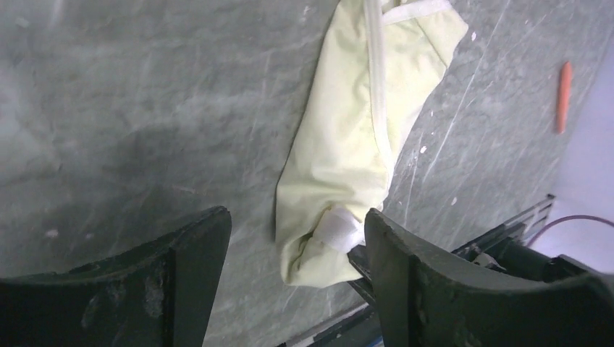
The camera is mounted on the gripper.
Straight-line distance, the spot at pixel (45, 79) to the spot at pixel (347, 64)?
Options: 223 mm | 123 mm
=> 123 mm
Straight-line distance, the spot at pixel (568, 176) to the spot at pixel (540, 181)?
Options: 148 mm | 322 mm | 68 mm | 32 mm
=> 148 mm
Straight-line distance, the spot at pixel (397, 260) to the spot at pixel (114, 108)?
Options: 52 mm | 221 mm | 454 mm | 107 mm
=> 107 mm
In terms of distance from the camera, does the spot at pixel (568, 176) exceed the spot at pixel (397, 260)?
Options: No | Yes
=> Yes
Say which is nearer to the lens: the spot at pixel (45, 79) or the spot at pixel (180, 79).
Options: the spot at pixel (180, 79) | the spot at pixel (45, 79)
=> the spot at pixel (45, 79)
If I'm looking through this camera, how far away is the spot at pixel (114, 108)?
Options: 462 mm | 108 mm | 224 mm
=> 108 mm
